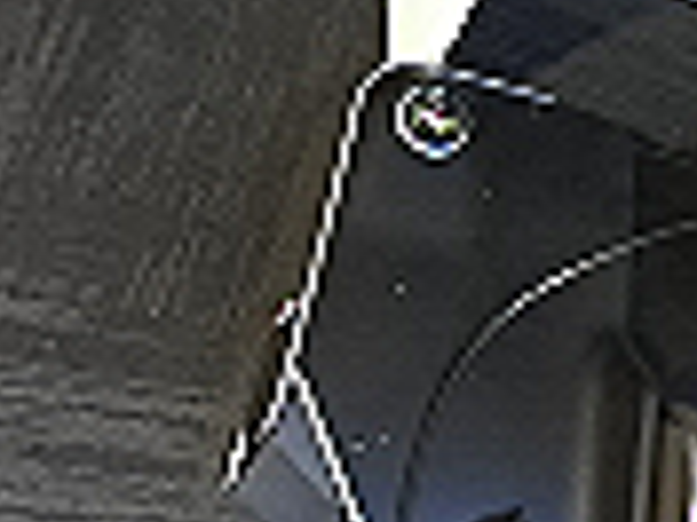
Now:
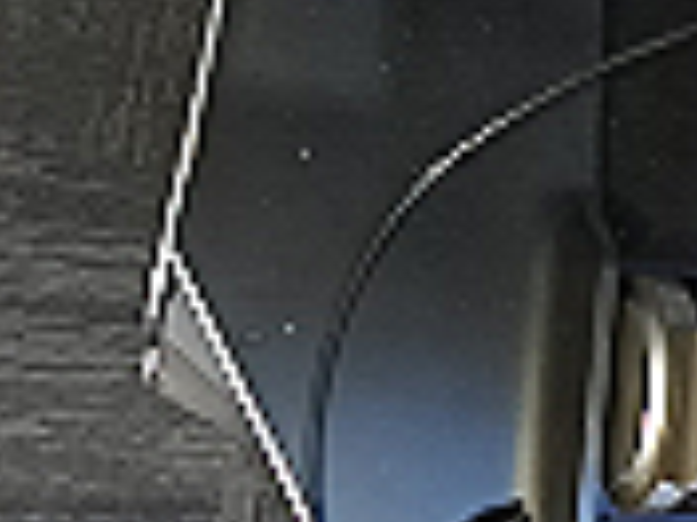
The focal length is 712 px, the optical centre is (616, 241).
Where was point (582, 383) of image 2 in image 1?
[626, 496]
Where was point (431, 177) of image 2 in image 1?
[505, 317]
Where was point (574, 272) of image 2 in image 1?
[618, 400]
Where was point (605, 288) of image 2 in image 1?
[649, 411]
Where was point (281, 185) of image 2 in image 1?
[382, 315]
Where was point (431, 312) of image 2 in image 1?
[499, 429]
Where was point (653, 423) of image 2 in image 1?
out of view
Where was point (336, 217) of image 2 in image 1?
[426, 344]
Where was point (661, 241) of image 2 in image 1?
[676, 377]
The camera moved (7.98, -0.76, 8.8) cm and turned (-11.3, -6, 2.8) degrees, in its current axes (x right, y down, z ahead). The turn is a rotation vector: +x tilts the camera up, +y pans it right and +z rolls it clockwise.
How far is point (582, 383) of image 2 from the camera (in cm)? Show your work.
Same point in image 1: (626, 496)
Lens distortion: small
Corrected for the turn = (626, 496) rotated by (11.3, 6, -2.8) degrees = (707, 345)
Parallax in x = 707 - 582 = 125 px
Pixels from centre = 707 - 616 = 91 px
Depth = (focal length · move right - pixels from centre · move ahead) / parallax = (712 · 7.98 - 91 · 8.8) / 125 = (5681.76 - 800.8) / 125 = 4880.96 / 125 = 39.0 cm
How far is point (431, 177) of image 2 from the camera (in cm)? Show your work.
Same point in image 1: (505, 317)
Lens distortion: small
Corrected for the turn = (505, 317) rotated by (11.3, 6, -2.8) degrees = (581, 179)
Parallax in x = 581 - 431 = 150 px
Pixels from centre = 581 - 616 = -35 px
Depth = (focal length · move right - pixels from centre · move ahead) / parallax = (712 · 7.98 - (-35) · 8.8) / 150 = (5681.76 - (-308)) / 150 = 5989.76 / 150 = 39.9 cm
